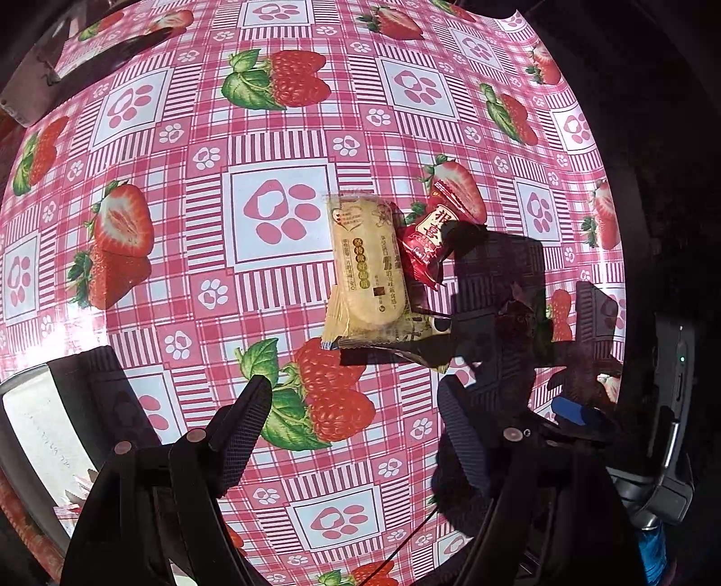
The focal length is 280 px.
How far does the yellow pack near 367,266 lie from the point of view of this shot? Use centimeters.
17 cm, roughly.
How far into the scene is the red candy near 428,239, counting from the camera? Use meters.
Estimated at 0.19 m.
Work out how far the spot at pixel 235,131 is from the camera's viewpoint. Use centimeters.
The depth is 16 cm.
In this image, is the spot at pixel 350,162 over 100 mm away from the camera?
yes
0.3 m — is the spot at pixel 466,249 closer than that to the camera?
yes
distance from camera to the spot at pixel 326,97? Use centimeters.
18 cm from the camera.
